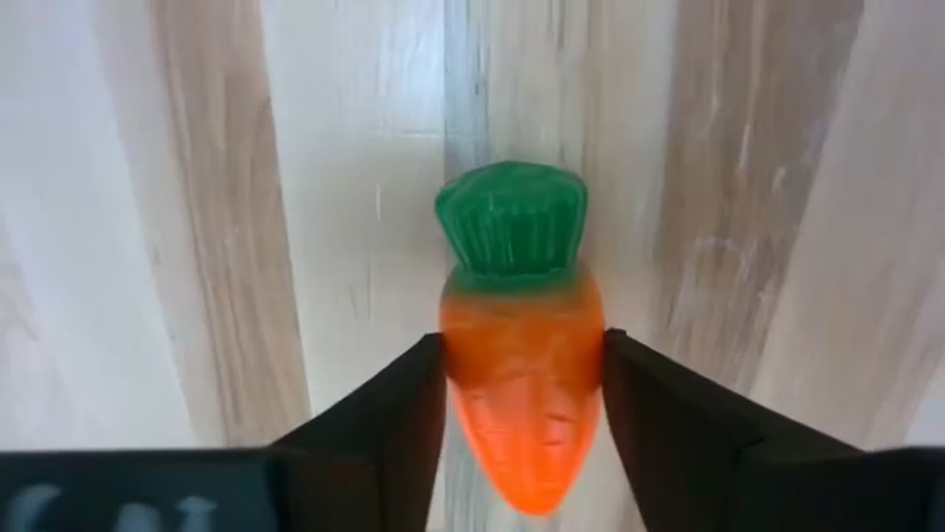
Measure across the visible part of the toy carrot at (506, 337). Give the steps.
Actual size ≈ 3.4 cm
Endpoints: (445, 340), (602, 334)
Size in pixels = √((602 - 445)² + (340 - 334)²) = 157 px
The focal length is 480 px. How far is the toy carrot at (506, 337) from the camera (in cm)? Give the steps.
Depth = focal length · actual size / size in pixels = 480 · 3.4 / 157 = 10.4 cm
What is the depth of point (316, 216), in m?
0.129
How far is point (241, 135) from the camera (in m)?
0.123
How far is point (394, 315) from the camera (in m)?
0.137
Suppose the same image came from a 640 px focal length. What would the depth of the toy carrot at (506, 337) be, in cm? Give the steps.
Depth = focal length · actual size / size in pixels = 640 · 3.4 / 157 = 13.9 cm
